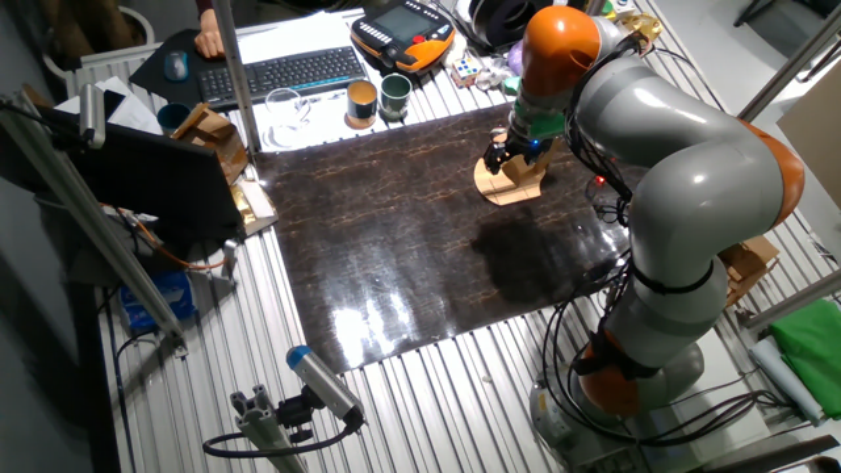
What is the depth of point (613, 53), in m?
1.000
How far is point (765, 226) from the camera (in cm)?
71.9
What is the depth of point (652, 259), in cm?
76.0
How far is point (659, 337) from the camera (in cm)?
86.8
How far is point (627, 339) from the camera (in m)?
0.906
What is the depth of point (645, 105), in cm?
81.6
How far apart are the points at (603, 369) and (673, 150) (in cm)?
35.6
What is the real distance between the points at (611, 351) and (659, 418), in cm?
15.9
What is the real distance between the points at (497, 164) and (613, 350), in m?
0.503
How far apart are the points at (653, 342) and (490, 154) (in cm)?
53.4
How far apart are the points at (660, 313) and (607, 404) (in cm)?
19.8
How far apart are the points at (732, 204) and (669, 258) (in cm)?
9.6
